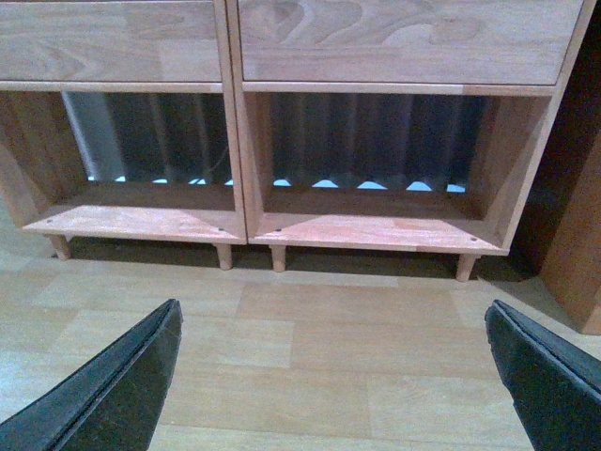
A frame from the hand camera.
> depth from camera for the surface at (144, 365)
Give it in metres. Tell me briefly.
Around 0.080 m.
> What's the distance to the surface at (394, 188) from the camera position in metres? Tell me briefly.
Approximately 1.118 m.
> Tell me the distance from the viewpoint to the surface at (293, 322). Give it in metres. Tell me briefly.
Roughly 0.836 m from the viewpoint.
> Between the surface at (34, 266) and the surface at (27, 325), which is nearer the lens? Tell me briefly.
The surface at (27, 325) is in front.
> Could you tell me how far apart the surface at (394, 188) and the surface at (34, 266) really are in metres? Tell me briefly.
Around 1.038 m.
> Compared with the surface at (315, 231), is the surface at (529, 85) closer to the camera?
Yep.
